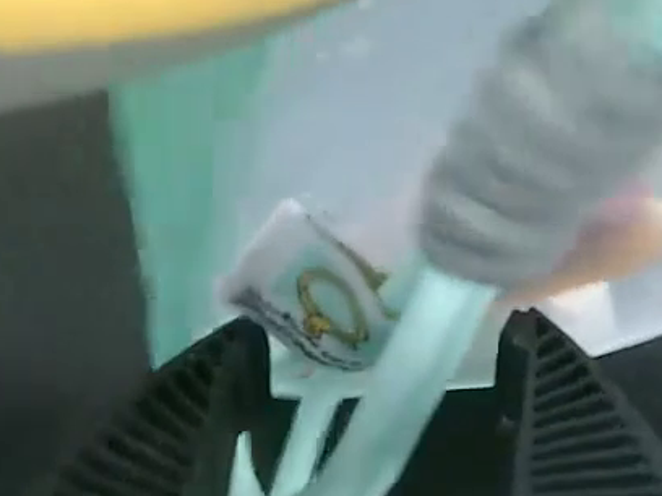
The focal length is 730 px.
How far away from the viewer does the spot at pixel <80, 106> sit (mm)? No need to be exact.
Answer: 260 mm
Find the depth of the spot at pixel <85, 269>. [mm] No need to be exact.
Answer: 236 mm
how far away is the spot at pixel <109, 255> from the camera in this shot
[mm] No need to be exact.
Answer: 239 mm
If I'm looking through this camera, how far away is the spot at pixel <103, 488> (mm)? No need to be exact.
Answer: 89 mm
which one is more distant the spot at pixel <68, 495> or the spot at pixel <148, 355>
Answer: The spot at pixel <148, 355>
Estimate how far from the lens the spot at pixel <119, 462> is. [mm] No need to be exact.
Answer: 93 mm
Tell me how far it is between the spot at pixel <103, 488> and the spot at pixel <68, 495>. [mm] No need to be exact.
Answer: 4 mm
